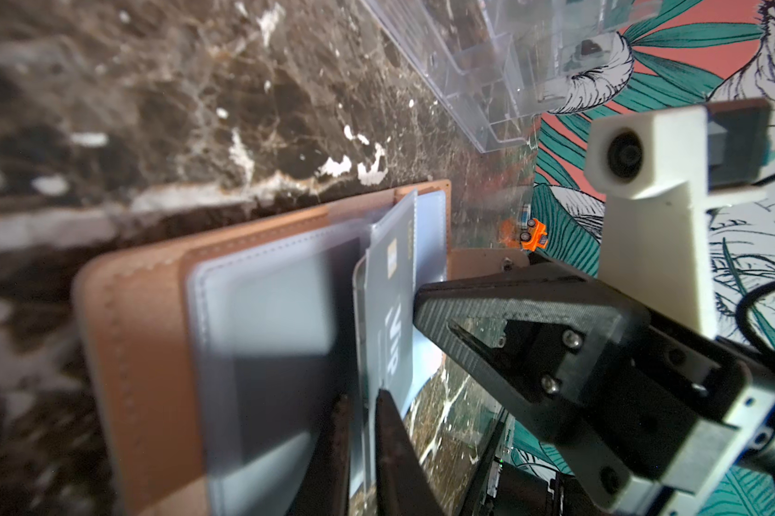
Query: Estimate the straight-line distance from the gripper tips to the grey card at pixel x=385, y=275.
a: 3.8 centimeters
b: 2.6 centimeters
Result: a
